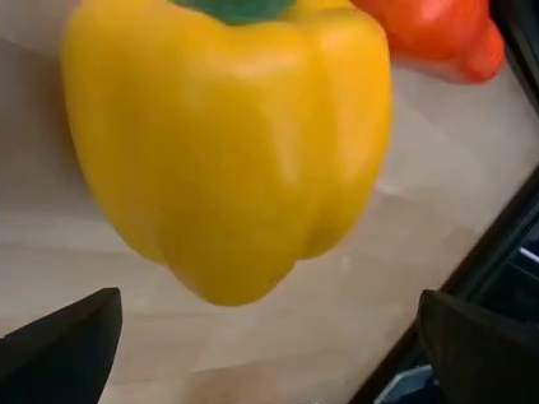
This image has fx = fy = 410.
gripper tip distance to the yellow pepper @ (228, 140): 0.049 meters
